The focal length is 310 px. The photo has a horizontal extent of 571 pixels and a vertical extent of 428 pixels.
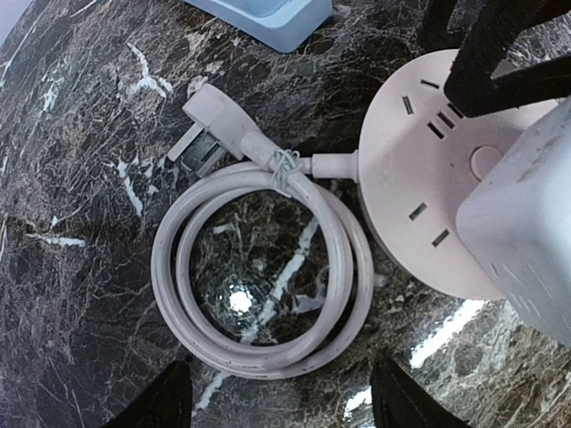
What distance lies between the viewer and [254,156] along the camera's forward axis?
0.122m

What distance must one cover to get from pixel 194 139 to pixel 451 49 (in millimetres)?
120

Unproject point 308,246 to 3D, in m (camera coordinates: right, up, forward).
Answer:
(0.014, -0.014, 0.138)

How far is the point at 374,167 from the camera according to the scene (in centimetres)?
10.5

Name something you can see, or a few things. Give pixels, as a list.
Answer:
- coiled cord [268, 361]

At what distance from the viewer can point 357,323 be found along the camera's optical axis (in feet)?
0.407

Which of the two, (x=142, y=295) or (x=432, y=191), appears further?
(x=142, y=295)

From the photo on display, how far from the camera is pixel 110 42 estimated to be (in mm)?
186

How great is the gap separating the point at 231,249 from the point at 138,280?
0.062 meters

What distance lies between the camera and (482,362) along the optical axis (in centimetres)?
11.2

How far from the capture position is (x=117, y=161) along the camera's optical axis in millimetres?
171

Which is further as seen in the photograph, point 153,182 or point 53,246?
point 53,246

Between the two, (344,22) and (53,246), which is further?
(53,246)

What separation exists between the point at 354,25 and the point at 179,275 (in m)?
0.160

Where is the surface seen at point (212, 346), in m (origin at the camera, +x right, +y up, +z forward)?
(-0.032, -0.064, 0.139)

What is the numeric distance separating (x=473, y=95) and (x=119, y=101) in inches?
7.78

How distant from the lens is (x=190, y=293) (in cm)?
14.7

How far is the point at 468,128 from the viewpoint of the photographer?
96 mm
